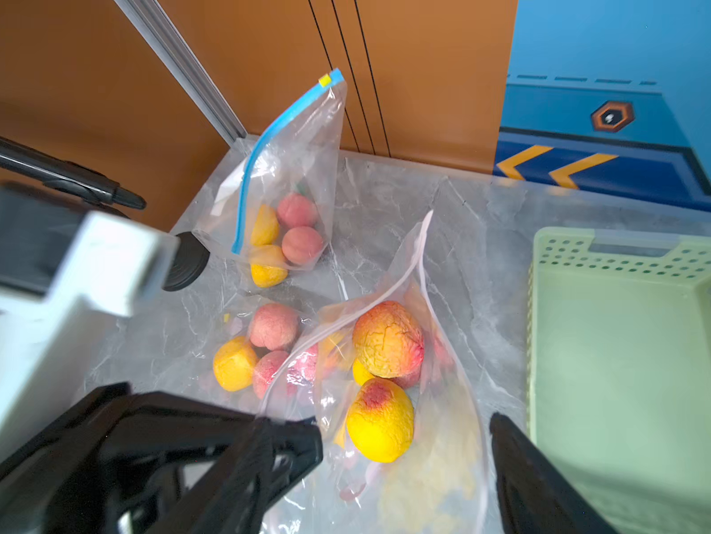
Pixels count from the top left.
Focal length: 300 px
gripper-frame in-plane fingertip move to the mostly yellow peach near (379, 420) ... left: 0.3 centimetres and down: 14.9 centimetres
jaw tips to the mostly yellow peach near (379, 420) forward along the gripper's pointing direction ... 11.7 centimetres
